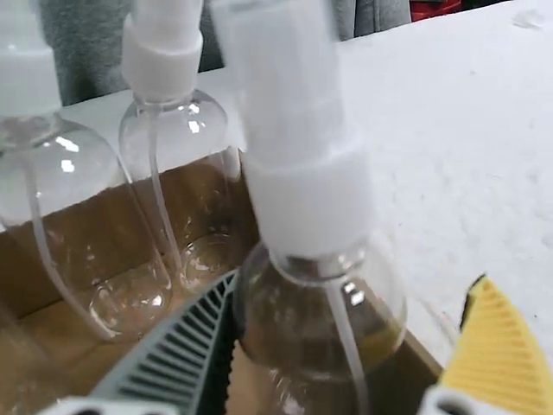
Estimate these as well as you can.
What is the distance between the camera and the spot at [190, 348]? approximately 9.3 centimetres
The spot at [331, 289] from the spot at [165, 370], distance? approximately 4.1 centimetres
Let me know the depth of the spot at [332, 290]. approximately 9.2 centimetres
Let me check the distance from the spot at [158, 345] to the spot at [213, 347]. approximately 1.3 centimetres
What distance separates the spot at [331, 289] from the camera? approximately 9.2 centimetres
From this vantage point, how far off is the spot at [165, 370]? approximately 8.6 centimetres
